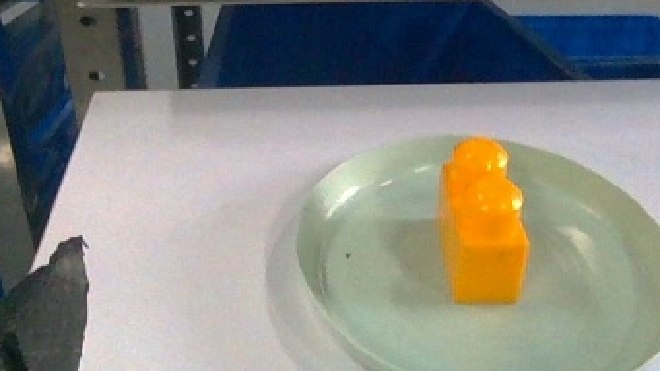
**If every pixel's y were replaced by height minus y, which side would the green plate at x=596, y=313 land on, left or right?**
right

**In which direction, left or right, would the green plate at x=596, y=313 travel across the frame if it were taken away from the middle?**
right

**Which side edge of the image, right or left, would the orange-yellow two-stud block at x=484, y=241 reach if pushed sideways along the longest route out?**
left

